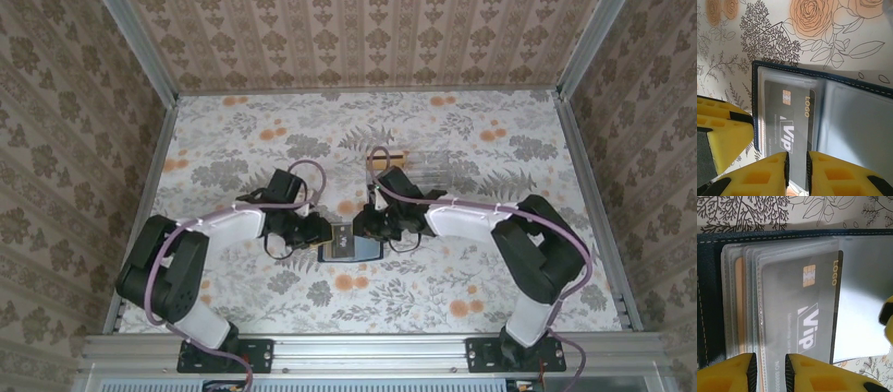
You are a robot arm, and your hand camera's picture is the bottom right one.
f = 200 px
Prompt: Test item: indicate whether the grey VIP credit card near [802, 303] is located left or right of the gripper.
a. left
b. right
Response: b

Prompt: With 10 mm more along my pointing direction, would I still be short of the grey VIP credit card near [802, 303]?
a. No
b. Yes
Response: b

